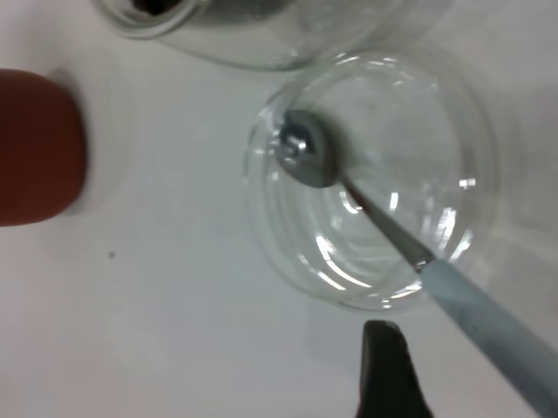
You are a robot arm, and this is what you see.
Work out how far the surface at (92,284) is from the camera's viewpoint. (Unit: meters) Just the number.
0.339
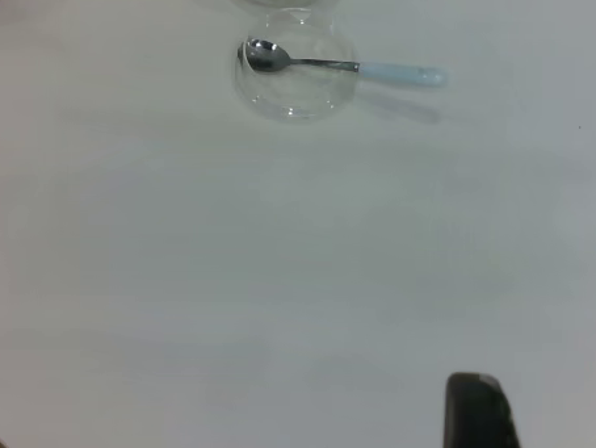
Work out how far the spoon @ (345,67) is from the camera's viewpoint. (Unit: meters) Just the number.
0.561
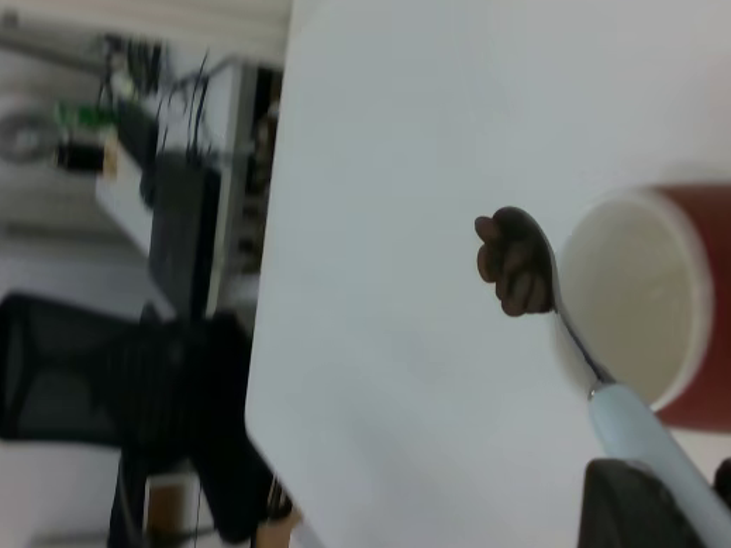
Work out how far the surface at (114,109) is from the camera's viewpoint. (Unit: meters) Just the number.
2.142
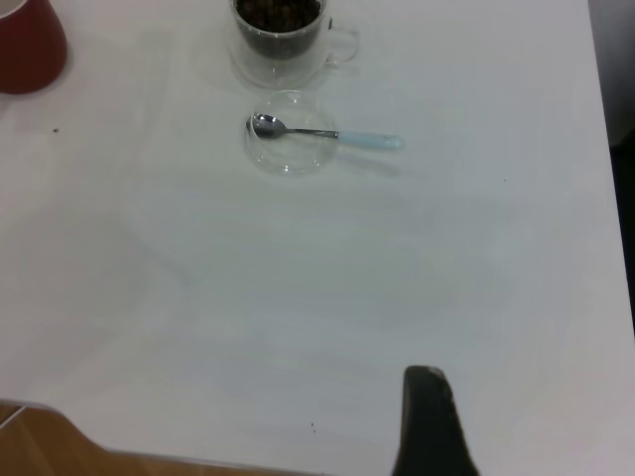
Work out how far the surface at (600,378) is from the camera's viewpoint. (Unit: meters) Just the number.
0.476
